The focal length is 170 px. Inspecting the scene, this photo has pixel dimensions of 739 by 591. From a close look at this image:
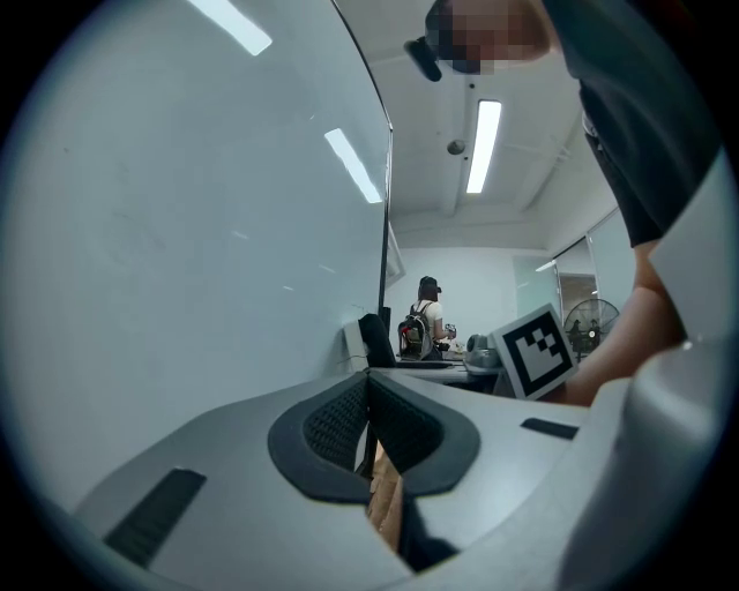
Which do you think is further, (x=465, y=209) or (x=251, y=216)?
(x=465, y=209)

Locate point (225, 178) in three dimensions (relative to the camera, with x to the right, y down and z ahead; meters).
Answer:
(-0.084, -0.067, 0.074)

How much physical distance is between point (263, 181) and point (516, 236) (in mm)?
4127

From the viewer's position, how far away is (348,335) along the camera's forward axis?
0.621 feet

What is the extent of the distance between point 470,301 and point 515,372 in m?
3.172

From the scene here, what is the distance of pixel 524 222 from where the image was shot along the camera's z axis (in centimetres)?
271.1

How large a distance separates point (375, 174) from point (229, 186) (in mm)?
317

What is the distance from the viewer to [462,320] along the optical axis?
2773 mm

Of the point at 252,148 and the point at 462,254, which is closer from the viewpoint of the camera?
the point at 252,148

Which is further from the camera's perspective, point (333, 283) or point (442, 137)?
point (442, 137)

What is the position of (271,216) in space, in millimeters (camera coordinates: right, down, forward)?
(-71, -56, 112)

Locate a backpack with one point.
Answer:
(420,324)

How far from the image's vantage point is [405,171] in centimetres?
241.3

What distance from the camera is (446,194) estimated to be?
2.723 metres

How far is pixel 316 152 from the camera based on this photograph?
0.488 feet

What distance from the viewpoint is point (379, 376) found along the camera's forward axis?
0.097 meters

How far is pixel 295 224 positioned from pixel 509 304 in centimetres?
349.2

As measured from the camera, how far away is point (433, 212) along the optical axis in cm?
341.5
